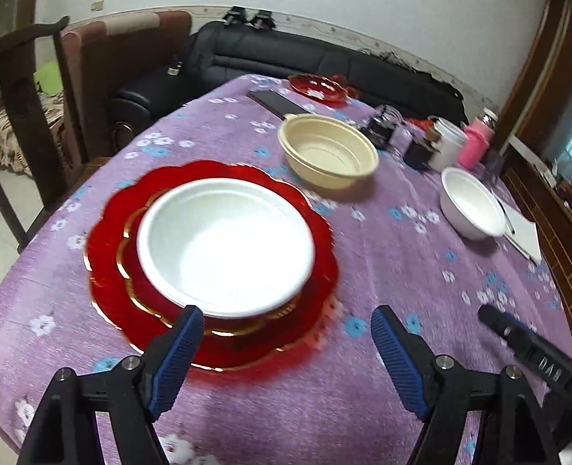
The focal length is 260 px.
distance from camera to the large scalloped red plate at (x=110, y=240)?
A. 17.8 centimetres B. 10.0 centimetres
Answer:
A. 17.8 centimetres
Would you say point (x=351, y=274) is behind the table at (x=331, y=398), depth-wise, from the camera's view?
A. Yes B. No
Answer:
A. Yes
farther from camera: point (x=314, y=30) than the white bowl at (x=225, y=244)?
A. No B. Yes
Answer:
B. Yes
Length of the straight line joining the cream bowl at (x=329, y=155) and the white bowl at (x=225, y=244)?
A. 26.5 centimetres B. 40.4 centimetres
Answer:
A. 26.5 centimetres
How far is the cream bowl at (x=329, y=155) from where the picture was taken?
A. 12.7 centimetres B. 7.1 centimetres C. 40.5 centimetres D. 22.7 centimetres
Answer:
C. 40.5 centimetres
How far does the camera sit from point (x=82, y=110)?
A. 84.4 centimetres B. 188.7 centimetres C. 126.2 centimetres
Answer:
A. 84.4 centimetres
